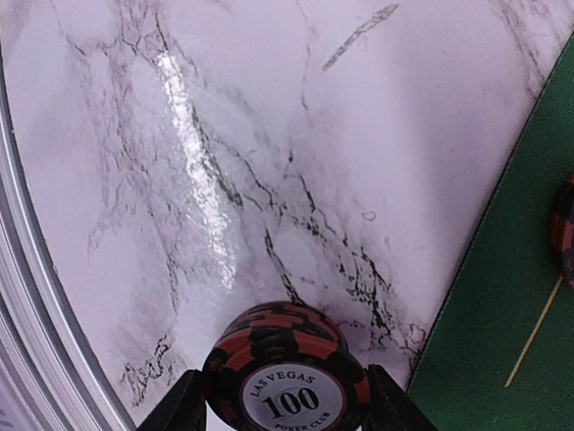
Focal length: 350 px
Prompt: What is the distance between the camera and the green mat seen at (x=533, y=221)? Give it in millimeters.
Response: 87

Prompt: What is the distance between the camera and the spot at (x=145, y=62)? Give it in millimeters.
Response: 91

Prompt: What is the distance between the camera and the spot at (x=333, y=329)? Give it in millimeters.
Response: 96

Prompt: What is the distance between the camera and the spot at (x=102, y=330)? Give it in millimeters.
Response: 111

Prompt: What is the distance between the camera and the spot at (x=9, y=386)? Give it in millimeters.
Response: 130

Prompt: What is the distance between the camera and the spot at (x=343, y=206)? Give it in millimeters.
Response: 93

Prompt: What is the direct line distance between the spot at (x=102, y=330) and the green mat seen at (x=533, y=221)? Give it in millimeters.
Response: 147

